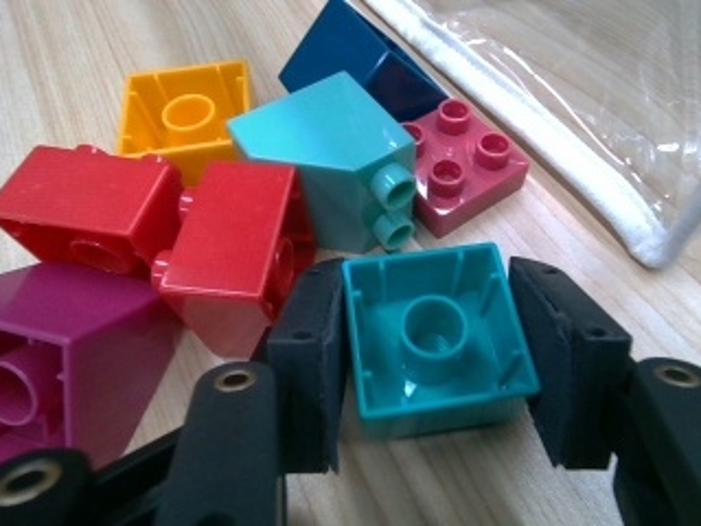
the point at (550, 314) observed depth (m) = 0.071
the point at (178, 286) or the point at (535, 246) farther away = point at (535, 246)
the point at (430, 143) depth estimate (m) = 0.129
